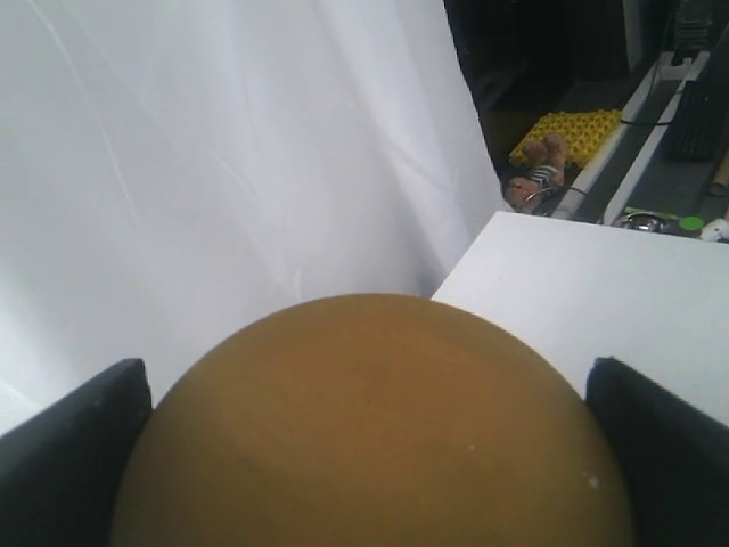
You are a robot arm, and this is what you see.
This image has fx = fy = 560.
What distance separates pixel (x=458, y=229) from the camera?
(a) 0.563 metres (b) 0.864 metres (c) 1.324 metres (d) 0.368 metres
(b)
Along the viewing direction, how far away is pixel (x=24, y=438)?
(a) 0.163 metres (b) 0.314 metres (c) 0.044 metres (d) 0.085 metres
(d)
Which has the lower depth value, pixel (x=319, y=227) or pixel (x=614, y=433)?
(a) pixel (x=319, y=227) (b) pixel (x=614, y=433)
(b)
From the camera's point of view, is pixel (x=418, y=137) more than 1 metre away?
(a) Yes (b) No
(b)
